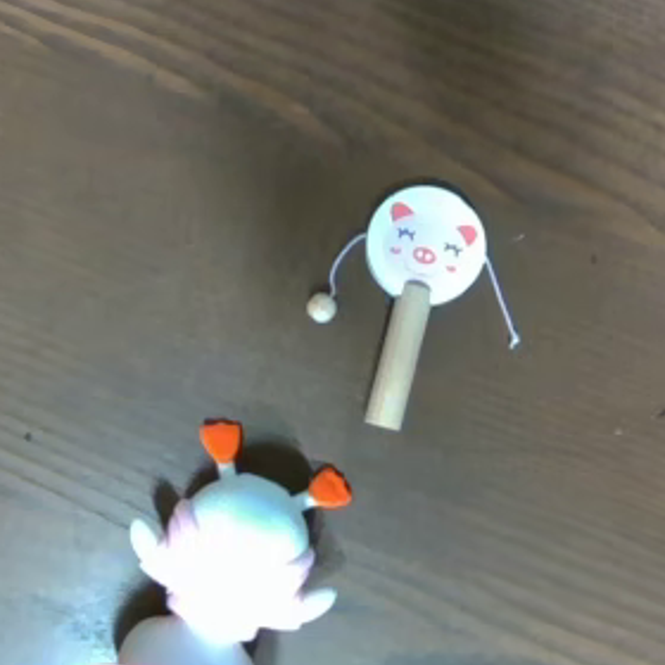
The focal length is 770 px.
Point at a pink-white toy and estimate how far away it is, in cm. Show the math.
Pixel: (231, 554)
Opposite edges: (140, 561), (320, 616)
Apparent size = √((320 - 140)² + (616 - 561)²) = 188 px
Real size ≈ 6.9 cm
Depth = focal length × real size / apparent size = 770 × 6.9 / 188 = 28.3 cm
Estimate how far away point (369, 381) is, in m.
0.324
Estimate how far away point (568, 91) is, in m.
0.345
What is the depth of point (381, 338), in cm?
32.6
